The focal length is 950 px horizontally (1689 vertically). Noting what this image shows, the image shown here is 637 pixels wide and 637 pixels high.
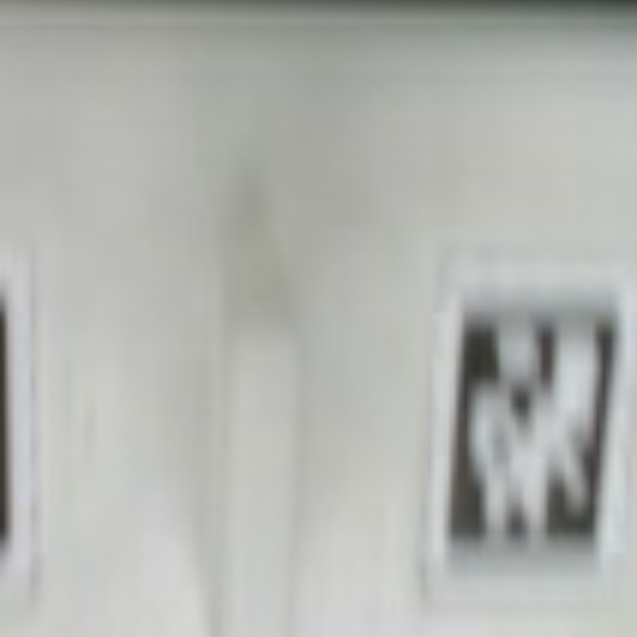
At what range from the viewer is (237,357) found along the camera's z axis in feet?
0.353

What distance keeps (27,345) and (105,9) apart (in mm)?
24

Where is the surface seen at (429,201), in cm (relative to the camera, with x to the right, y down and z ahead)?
(1.3, -0.8, 11.8)

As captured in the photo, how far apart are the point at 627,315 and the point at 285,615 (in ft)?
0.161

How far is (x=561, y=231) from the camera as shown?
12.3cm

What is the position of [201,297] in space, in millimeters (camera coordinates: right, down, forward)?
(-14, -1, 114)

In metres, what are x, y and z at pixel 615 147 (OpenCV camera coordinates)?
(0.036, -0.012, 0.122)

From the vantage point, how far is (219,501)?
0.378 ft

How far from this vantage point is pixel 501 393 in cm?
12.5

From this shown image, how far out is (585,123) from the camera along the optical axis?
121mm

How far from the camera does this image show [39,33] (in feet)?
0.342

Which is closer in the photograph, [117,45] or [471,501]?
[117,45]

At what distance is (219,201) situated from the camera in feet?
0.368

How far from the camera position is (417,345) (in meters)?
0.121

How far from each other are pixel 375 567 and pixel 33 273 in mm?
49

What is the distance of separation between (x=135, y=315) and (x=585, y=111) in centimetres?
5.7

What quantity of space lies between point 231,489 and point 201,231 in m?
0.018

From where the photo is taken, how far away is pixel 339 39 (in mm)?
112

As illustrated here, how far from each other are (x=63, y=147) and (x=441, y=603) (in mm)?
60
